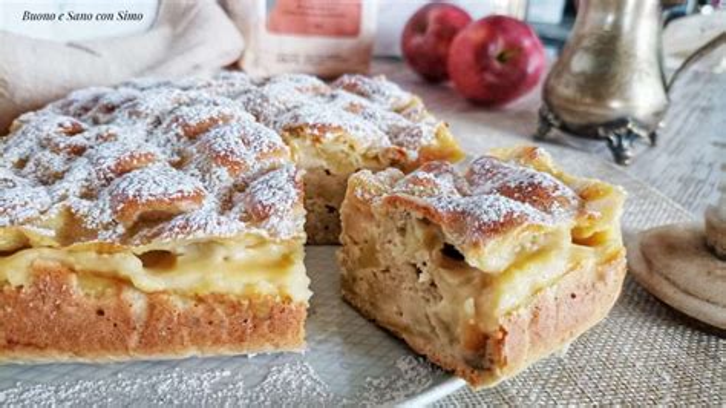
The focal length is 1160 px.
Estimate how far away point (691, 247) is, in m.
0.53
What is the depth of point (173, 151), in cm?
51.5
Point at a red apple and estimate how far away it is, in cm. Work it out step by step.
Position in the image: (495, 60)
Opposite edges: (449, 74), (541, 46)
Size in pixels = √((541 - 449)² + (74 - 46)²) = 96 px
Actual size ≈ 6.4 cm
Distance = focal length · actual size / size in pixels = 1160 · 6.4 / 96 = 77.3 cm
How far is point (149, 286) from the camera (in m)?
0.45
